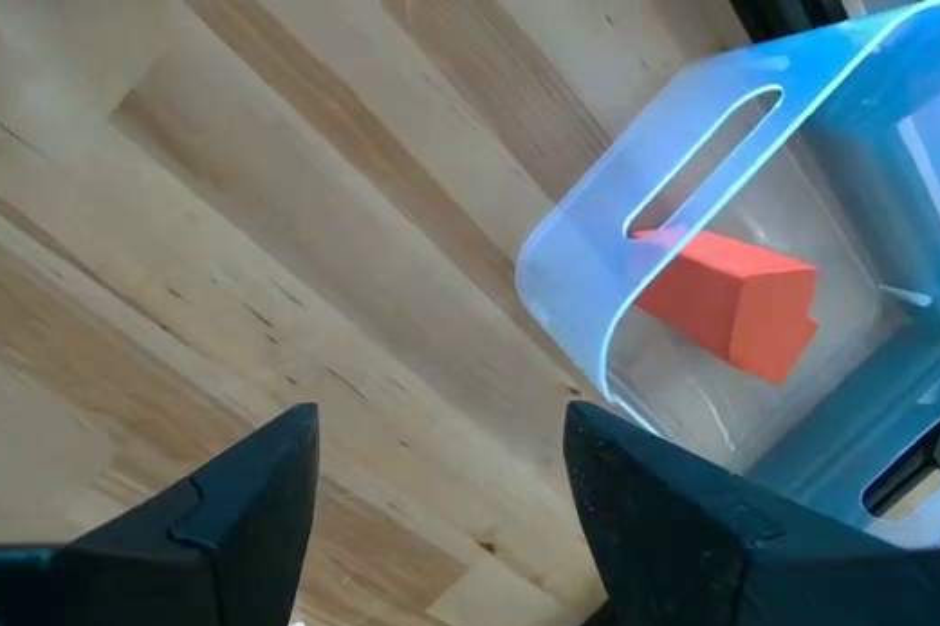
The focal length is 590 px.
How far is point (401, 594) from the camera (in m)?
0.288
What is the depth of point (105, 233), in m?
0.198
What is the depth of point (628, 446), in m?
0.084
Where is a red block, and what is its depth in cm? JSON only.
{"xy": [729, 294], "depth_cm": 19.9}
